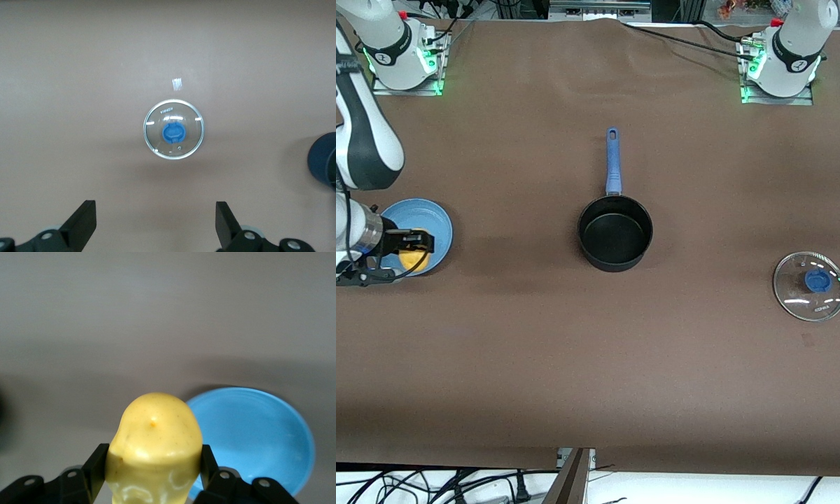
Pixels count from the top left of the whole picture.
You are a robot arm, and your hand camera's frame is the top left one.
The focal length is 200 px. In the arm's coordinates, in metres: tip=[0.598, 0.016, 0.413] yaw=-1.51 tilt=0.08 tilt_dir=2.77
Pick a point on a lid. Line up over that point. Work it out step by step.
Lid: at (173, 129)
Spot straight below the gripper: (170, 128)
Error right in the image ≈ 0.007 m
Error up in the image ≈ -0.004 m
Image right, in the arm's axes = (cos(yaw), sin(yaw)) = (cos(-1.51), sin(-1.51)) = (0.061, -0.998)
Image up, in the arm's axes = (-sin(yaw), cos(yaw)) = (0.998, 0.061)
Move = error right × image right + error up × image up = 0.007 × (0.061, -0.998) + (-0.004) × (0.998, 0.061) = (-0.004, -0.007) m
New position = tip + move = (0.598, 0.016) + (-0.004, -0.007) = (0.594, 0.009) m
Length of the move = √((-0.004)² + (-0.007)²) = 0.008 m
Already lined up (within 0.02 m)? 0.008 < 0.02, so yes
